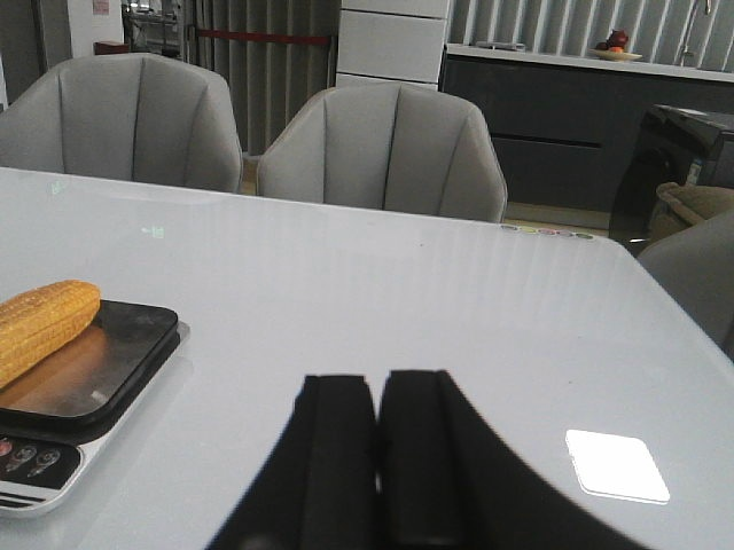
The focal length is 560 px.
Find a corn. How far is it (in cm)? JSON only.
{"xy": [44, 317], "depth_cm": 37.5}
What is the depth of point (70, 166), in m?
1.167
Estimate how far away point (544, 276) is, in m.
0.706
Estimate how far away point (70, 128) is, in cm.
115.6
